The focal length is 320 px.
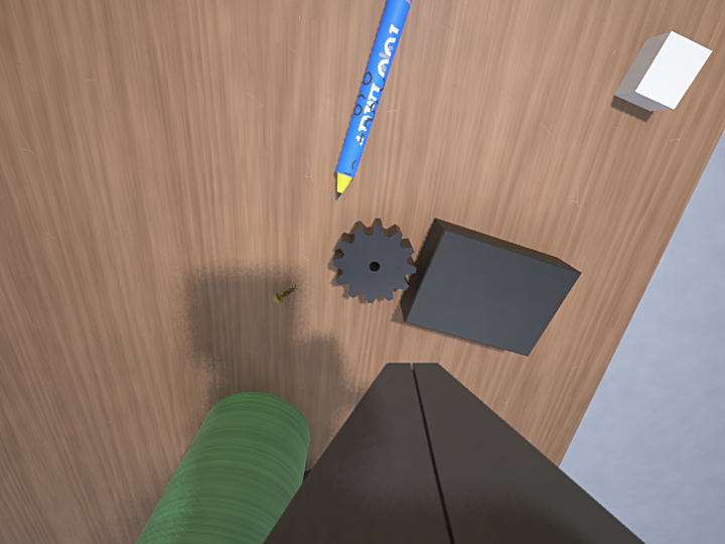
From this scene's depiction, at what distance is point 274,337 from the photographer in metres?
0.231

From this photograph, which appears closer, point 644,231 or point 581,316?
point 644,231

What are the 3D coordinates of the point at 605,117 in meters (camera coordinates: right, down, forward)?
(0.133, -0.084, 0.174)

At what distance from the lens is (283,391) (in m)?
0.251

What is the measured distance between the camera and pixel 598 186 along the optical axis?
0.188 meters

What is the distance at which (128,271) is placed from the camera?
0.691 ft

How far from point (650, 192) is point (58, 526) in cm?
57.9

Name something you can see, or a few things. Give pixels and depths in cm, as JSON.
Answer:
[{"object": "block", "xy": [663, 72], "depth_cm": 15.3}, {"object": "bolt", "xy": [280, 297], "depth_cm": 21.2}, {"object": "box", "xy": [485, 288], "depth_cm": 18.5}, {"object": "gear", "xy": [374, 251], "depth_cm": 18.5}, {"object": "marker", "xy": [372, 90], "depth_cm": 15.9}, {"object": "mug", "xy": [234, 474], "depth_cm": 19.1}]

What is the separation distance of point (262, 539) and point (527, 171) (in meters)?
0.252

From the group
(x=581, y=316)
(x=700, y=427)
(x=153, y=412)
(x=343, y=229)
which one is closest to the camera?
(x=343, y=229)

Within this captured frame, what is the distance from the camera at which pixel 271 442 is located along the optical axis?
0.218m

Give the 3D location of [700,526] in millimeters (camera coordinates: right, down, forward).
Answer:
(1417, 1067, 1338)

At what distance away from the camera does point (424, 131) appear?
17.7 centimetres

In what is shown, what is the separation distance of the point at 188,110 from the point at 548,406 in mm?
323

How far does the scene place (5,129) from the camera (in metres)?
0.177

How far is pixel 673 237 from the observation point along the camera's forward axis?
0.844 m

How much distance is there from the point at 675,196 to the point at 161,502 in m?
0.354

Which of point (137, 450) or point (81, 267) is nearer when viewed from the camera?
point (81, 267)
